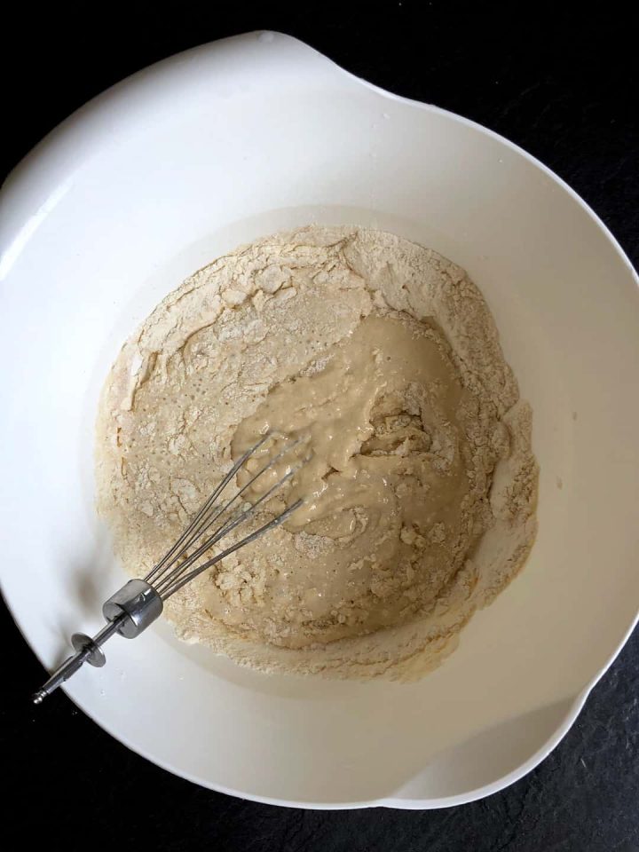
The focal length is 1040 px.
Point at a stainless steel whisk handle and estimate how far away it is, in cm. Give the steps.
Pixel: (118, 620)
Opposite edges: (34, 701), (153, 588)
Size in pixels = √((153 - 34)² + (701 - 588)²) = 164 px
Actual size ≈ 6.3 cm
Distance = focal length · actual size / size in pixels = 1040 · 6.3 / 164 = 40.0 cm
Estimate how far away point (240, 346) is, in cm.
46.9
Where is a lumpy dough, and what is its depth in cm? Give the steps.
Pixel: (359, 447)
Opposite edges: (228, 256), (434, 664)
Size in pixels = √((434 - 228)² + (664 - 256)²) = 457 px
Actual size ≈ 20.5 cm
Distance = focal length · actual size / size in pixels = 1040 · 20.5 / 457 = 46.7 cm
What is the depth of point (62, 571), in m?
0.423
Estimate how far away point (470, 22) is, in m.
0.465
